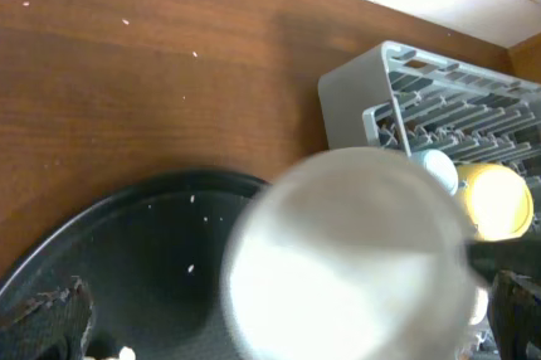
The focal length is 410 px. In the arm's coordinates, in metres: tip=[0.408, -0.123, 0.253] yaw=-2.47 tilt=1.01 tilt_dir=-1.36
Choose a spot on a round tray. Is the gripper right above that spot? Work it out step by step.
Round tray: at (140, 244)
Spot straight below the gripper: (80, 312)
Error right in the image ≈ 0.035 m
Error up in the image ≈ 0.052 m
Image right, in the arm's axes = (cos(yaw), sin(yaw)) = (cos(-2.47), sin(-2.47)) = (-0.783, -0.622)
Image up, in the arm's axes = (-sin(yaw), cos(yaw)) = (0.622, -0.783)
Move = error right × image right + error up × image up = 0.035 × (-0.783, -0.622) + 0.052 × (0.622, -0.783) = (0.005, -0.062) m
Goal = tip + move = (0.408, -0.123) + (0.005, -0.062) = (0.413, -0.185) m
Distance to move = √(0.005² + (-0.062)²) = 0.062 m
Lined up (within 0.02 m)? 0.062 ≥ 0.02, so no
